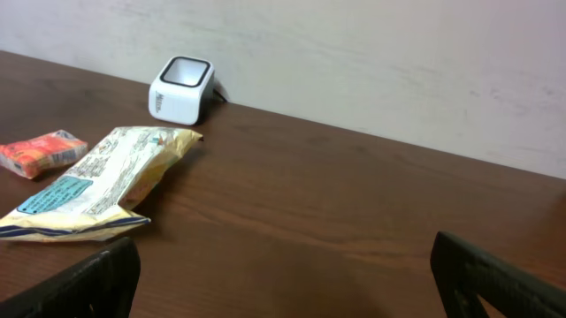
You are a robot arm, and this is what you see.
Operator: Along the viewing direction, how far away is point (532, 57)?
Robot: 50.5 cm
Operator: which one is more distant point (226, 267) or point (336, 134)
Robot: point (336, 134)
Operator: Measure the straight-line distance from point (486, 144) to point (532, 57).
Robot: 17.4 cm
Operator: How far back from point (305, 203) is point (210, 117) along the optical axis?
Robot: 16.8 cm
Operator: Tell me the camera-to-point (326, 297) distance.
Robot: 27.0 cm
